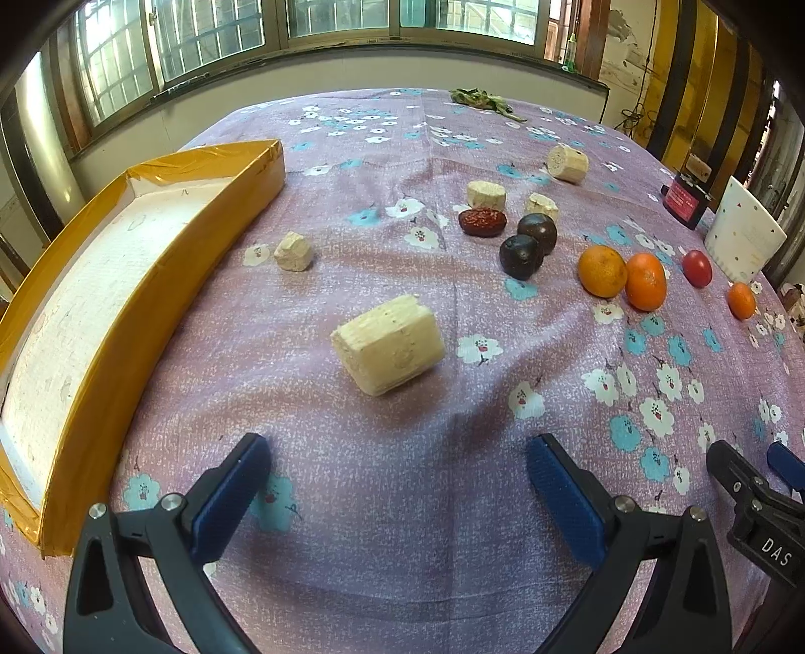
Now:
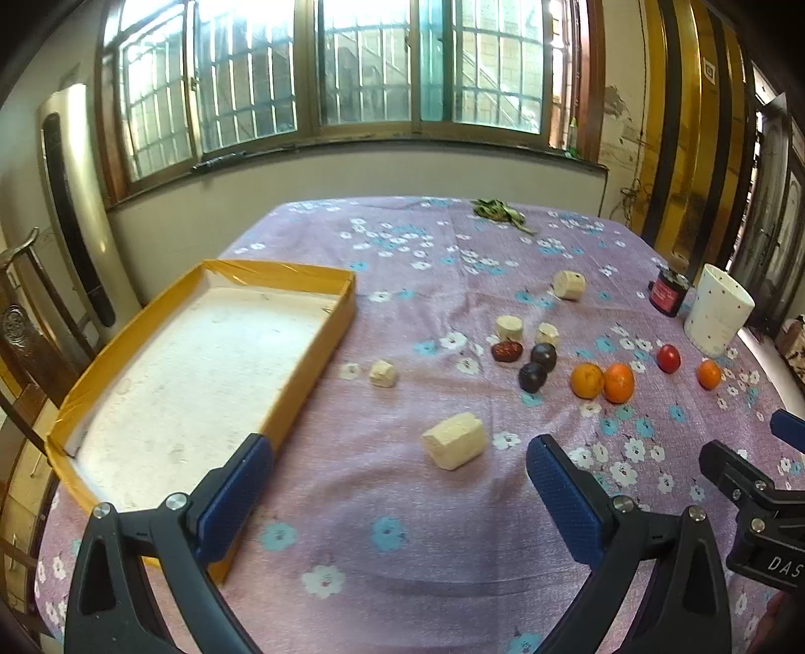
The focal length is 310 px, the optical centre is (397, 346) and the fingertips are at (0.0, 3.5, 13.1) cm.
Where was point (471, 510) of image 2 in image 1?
[408, 472]
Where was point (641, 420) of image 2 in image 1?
[675, 339]
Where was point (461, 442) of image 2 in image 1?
[389, 345]
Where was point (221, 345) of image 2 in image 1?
[128, 252]
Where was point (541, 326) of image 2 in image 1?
[533, 196]
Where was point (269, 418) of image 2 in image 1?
[119, 320]
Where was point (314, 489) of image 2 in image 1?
[179, 424]
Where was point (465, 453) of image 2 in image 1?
[398, 365]
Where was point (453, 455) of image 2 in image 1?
[374, 368]
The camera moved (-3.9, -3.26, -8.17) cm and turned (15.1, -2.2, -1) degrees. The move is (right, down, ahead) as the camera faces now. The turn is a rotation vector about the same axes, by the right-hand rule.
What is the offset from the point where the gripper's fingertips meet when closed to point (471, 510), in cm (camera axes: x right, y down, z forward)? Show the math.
Same point in image 1: (408, 472)
Lens distortion: too large to triangulate
Estimated depth ≈ 17.1 cm
Right of the camera ≈ 4.7 cm
Down from the camera ≈ 10.3 cm
From the fingertips = (right, down, depth) - fingertips = (4.7, 10.3, 17.1) - (0.0, 3.5, 13.1) = (4.7, 6.8, 4.0) cm
Between the fingers? no
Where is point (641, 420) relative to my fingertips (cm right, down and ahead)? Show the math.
Same point in image 1: (675, 339)
Lens distortion: noticeable, but triangulation still works here
With the camera's turn undone = (675, 339) rotated by (-15.1, 2.2, 1) degrees = (706, 429)
Disparity in x = 706 - 641 = 65 px
Pixels from centre = 706 - 397 = 309 px
Depth = (focal length * move right - pixels from centre * move ahead) / disparity = (310 * (-3.9) - 309 * (-8.17)) / 65 = (-1209 - (-2524.53)) / 65 = 1315.53 / 65 = 20.2 cm
Right of the camera ≈ 21.3 cm
Down from the camera ≈ 6.4 cm
From the fingertips = (right, down, depth) - fingertips = (21.3, 6.4, 20.2) - (0.0, 3.5, 13.1) = (21.3, 2.9, 7.1) cm
Between the fingers? no
